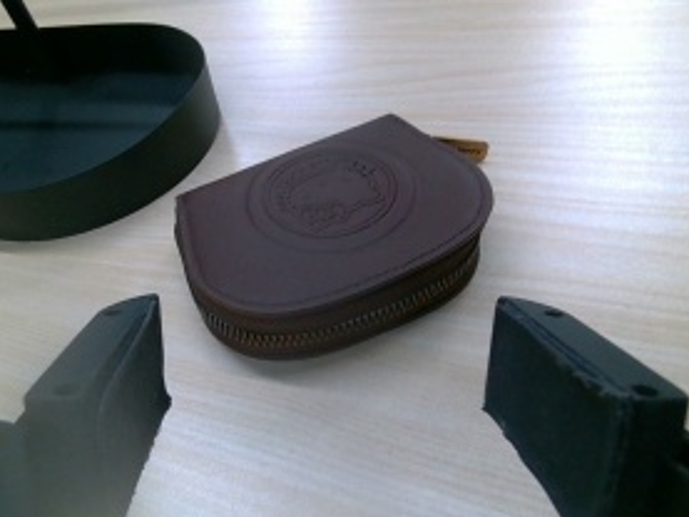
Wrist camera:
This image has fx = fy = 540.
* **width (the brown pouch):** 106 mm
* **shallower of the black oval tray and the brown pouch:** The brown pouch
